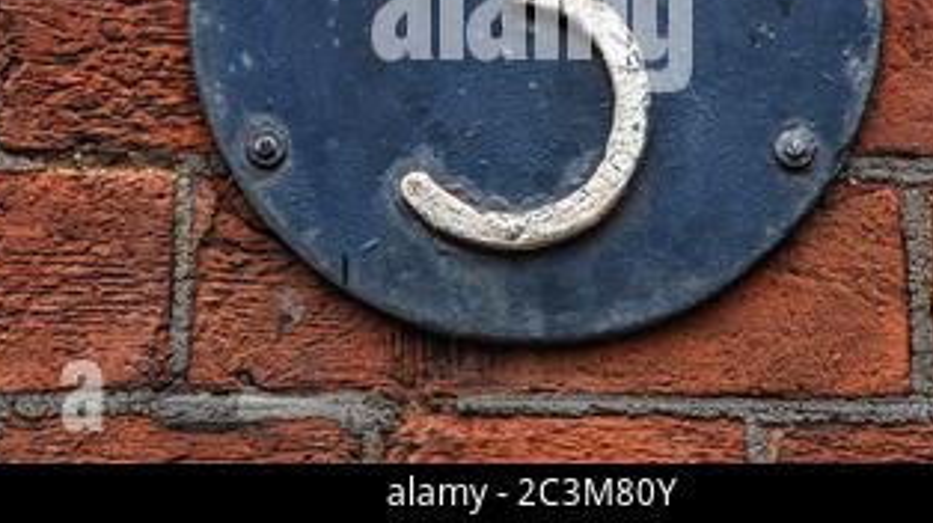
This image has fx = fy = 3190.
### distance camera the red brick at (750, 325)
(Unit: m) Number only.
1.004

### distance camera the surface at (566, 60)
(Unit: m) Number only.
1.002

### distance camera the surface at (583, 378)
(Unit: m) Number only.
1.006

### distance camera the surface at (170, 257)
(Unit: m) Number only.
1.011

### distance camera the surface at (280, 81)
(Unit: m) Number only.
1.012

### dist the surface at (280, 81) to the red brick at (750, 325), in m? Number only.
0.167

